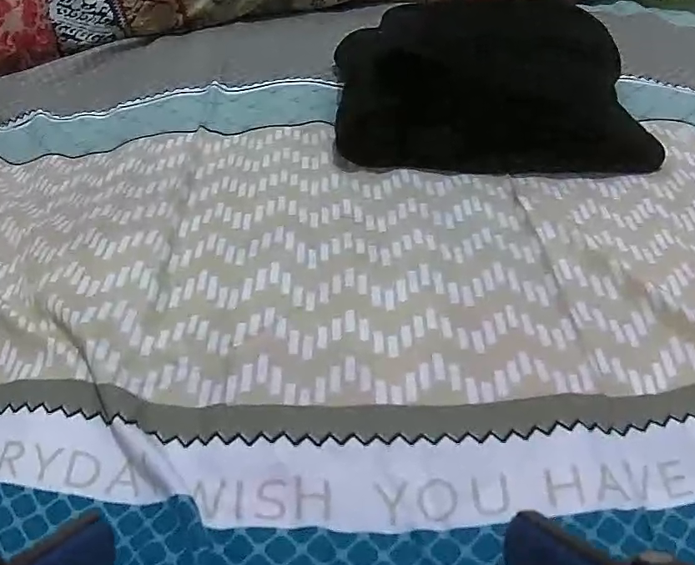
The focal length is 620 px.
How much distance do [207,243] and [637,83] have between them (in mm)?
396

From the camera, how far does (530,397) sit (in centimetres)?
25.1

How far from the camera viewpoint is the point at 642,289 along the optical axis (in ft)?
0.97

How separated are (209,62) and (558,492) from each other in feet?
1.65

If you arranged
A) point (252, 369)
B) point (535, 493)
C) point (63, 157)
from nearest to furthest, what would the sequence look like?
1. point (535, 493)
2. point (252, 369)
3. point (63, 157)

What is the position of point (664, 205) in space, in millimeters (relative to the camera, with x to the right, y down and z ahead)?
(198, -54, 354)

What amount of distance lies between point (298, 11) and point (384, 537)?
1.976 feet

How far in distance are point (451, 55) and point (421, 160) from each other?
0.07 meters

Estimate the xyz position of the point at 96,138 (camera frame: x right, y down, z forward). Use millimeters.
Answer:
(-202, -123, 473)

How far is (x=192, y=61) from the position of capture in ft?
1.88

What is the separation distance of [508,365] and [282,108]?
297 mm

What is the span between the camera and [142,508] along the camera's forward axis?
8.58 inches

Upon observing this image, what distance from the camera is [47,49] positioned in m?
0.61

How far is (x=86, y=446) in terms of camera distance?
23.9cm

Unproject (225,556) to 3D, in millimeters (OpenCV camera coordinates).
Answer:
(-43, 97, 203)

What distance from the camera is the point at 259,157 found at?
0.42 meters

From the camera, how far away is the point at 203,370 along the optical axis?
27.1 cm

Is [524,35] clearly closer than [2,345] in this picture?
No

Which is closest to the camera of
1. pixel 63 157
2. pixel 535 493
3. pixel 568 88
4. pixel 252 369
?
pixel 535 493

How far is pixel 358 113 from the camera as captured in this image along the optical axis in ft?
1.28

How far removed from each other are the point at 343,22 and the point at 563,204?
1.212 feet

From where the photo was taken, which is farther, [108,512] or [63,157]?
[63,157]

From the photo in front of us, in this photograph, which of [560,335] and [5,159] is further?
[5,159]
